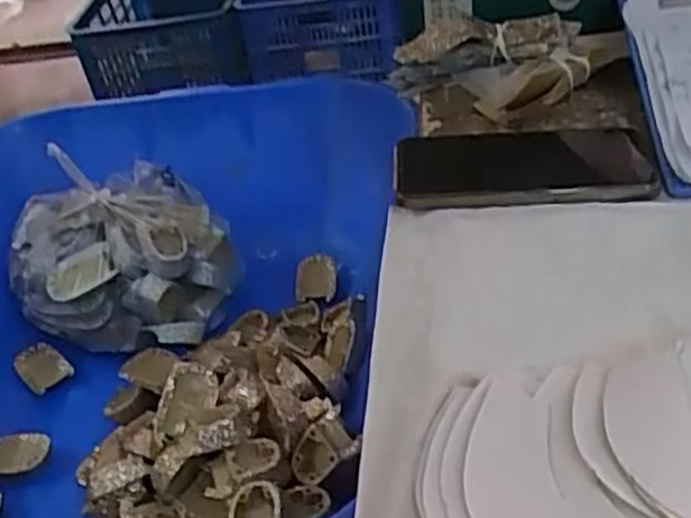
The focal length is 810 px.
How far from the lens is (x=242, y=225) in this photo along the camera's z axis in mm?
955

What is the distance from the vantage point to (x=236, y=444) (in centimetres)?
61.4

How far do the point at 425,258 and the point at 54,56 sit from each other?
2.509 m

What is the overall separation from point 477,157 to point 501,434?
0.318 m

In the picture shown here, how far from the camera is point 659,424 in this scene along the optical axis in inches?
12.19

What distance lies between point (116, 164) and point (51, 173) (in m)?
0.065

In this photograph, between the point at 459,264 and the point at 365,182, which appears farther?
the point at 365,182

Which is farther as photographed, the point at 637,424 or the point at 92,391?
the point at 92,391

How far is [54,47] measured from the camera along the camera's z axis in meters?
2.701

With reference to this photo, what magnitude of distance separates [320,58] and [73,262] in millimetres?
1318

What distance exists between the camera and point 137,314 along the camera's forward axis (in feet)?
2.572

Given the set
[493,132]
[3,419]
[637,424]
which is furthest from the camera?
[3,419]

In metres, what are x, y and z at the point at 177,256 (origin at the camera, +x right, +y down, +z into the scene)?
(-0.156, -0.003, 0.763)

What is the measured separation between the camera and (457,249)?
0.482 metres

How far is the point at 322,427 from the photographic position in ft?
1.995

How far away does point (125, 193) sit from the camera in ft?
2.680

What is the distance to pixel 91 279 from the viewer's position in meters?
0.748

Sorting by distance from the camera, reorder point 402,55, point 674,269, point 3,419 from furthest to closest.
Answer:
point 3,419 > point 402,55 > point 674,269

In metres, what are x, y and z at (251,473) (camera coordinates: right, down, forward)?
(-0.069, 0.158, 0.599)

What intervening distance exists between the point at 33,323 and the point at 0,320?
0.100 ft

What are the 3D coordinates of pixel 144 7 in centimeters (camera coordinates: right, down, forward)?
(-57.2, -71.6, 232.7)

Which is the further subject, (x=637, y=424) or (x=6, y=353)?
(x=6, y=353)

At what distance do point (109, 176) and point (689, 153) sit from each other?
570mm
